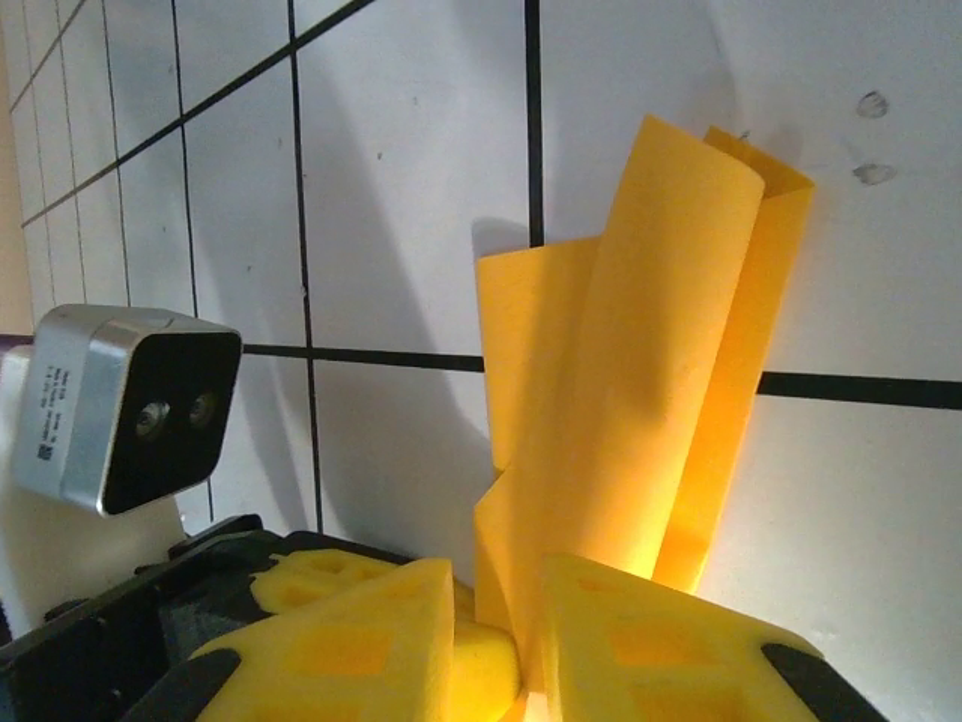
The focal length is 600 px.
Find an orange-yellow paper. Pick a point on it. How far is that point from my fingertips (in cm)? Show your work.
Where the fingertips would meet: pixel (493, 586), depth ≈ 9.3 cm
Orange-yellow paper: pixel (626, 337), depth ≈ 10.8 cm
Ahead = object depth - fingertip depth = 10.8 - 9.3 = 1.5 cm
Right of the fingertips ≈ 2.4 cm
Down from the fingertips ≈ -4.0 cm
Straight-line distance = √(ahead² + right² + down²) = √(1.5² + 2.4² + (-4.0)²) = 4.9 cm
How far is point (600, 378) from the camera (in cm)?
11.3
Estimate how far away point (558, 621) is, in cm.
6.9
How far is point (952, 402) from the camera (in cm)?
8.2
